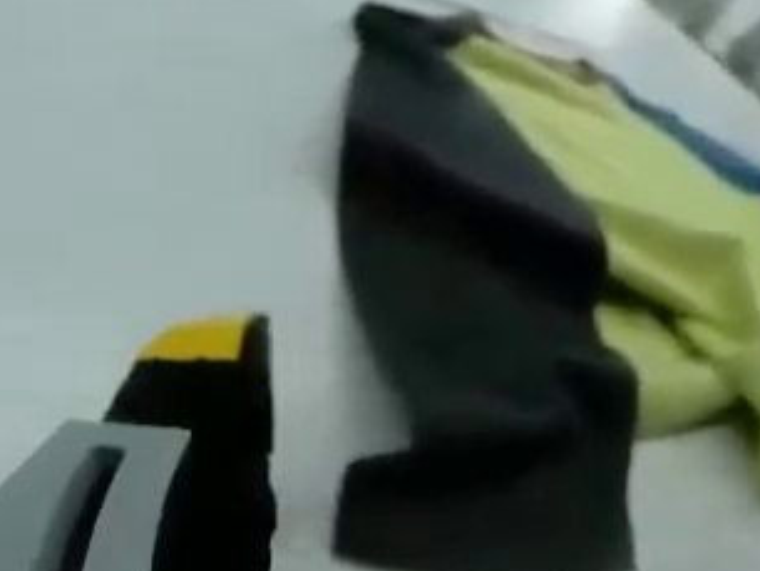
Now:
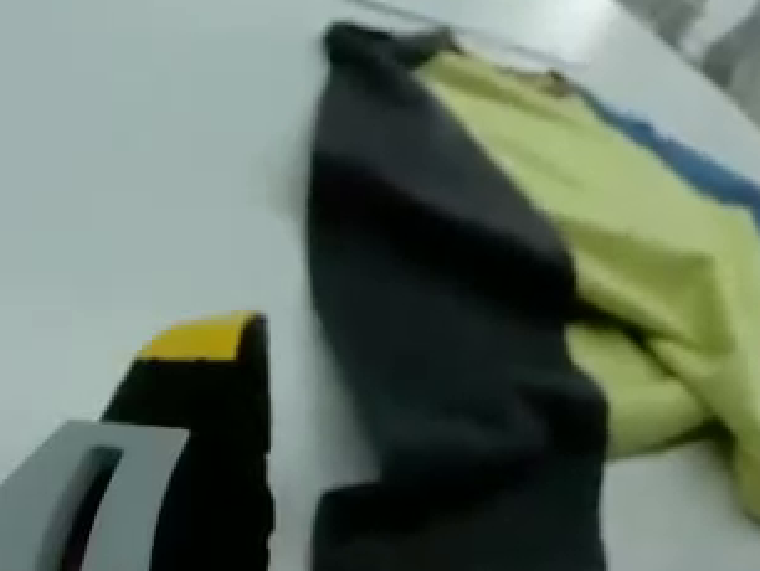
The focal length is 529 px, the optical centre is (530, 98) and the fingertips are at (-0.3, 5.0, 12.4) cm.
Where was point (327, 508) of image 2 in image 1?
[353, 480]
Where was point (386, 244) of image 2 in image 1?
[419, 221]
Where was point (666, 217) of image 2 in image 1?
[696, 203]
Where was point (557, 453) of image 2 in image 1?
[586, 430]
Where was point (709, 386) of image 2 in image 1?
[737, 368]
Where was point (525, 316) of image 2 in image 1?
[556, 295]
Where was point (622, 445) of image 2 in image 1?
[651, 425]
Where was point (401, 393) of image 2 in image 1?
[431, 366]
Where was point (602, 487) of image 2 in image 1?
[630, 467]
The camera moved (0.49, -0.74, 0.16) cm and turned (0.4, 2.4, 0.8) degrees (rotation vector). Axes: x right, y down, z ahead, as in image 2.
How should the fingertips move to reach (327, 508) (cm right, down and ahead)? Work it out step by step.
In image 1: (353, 480)
Lens distortion: too large to triangulate
Estimated depth ≈ 9.9 cm
Right of the camera ≈ -5.3 cm
Down from the camera ≈ 10.7 cm
From the fingertips = (right, down, depth) - fingertips = (-5.3, 10.7, 9.9) - (-0.3, 5.0, 12.4) = (-5.0, 5.7, -2.5) cm
Is that point where the fingertips would close? no
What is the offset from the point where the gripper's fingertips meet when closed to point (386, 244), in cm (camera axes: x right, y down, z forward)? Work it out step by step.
In image 1: (419, 221)
Lens distortion: too large to triangulate
Estimated depth ≈ 19.0 cm
Right of the camera ≈ -5.5 cm
Down from the camera ≈ 5.5 cm
From the fingertips = (right, down, depth) - fingertips = (-5.5, 5.5, 19.0) - (-0.3, 5.0, 12.4) = (-5.2, 0.5, 6.6) cm
Is that point where the fingertips would close? no
